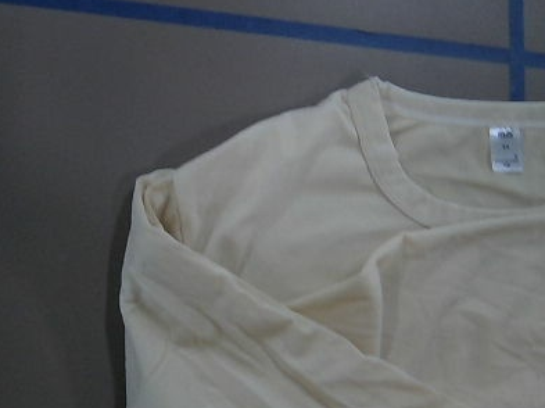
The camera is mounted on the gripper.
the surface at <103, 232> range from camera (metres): 0.34
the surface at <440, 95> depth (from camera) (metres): 0.39
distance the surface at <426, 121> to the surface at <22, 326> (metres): 0.25
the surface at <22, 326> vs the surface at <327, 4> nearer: surface at <22, 326>
